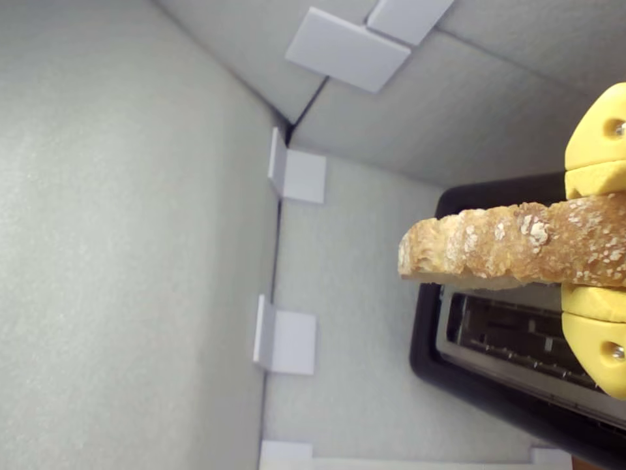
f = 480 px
> I'd like to know the distance between the surface at (x=212, y=341) and the surface at (x=527, y=164). Measure in centimetres.
53.1 centimeters.
> I'd like to know the distance between the surface at (x=254, y=356) and the surface at (x=604, y=438). Measure in centimetres.
33.6 centimeters.
> I'd like to know the distance between the surface at (x=433, y=98) and the surface at (x=333, y=422). Measure in centimetres.
42.4 centimeters.
